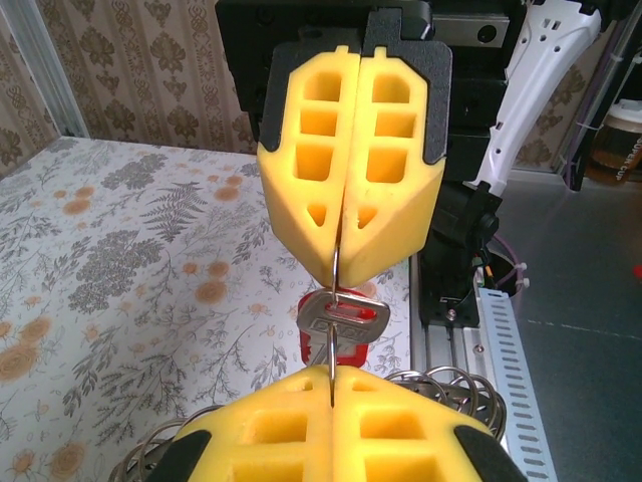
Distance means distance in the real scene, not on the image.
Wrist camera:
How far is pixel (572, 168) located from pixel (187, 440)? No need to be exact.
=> Around 0.81m
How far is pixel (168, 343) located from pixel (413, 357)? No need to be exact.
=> Around 0.28m
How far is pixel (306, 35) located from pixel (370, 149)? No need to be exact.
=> Around 0.05m
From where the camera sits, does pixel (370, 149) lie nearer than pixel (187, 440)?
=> Nope
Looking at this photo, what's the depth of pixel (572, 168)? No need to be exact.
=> Around 0.70m
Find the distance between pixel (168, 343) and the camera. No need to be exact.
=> Around 0.45m
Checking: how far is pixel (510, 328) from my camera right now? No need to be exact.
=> Around 0.48m
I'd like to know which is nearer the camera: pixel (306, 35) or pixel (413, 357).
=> Pixel (306, 35)
